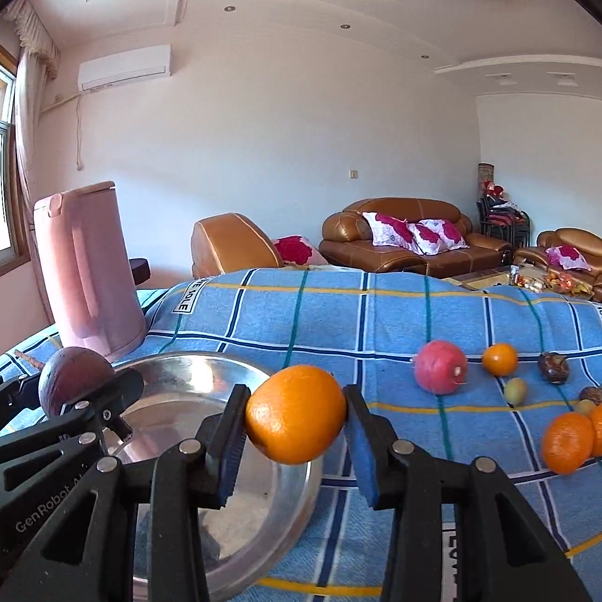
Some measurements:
Query: the orange at pixel 295,413 how wide
I need it in inches. Tell me briefly.
Result: Probably around 1.5 in.
Query: Distance between the orange at pixel 295,413 and the blue plaid cloth at pixel 336,315 please
I need it in inches. Tell me briefly.
Result: Just about 9.5 in.
Query: Say the depth of the blue plaid cloth at pixel 336,315. I need it in inches. Tell me briefly.
Result: Approximately 12.8 in.
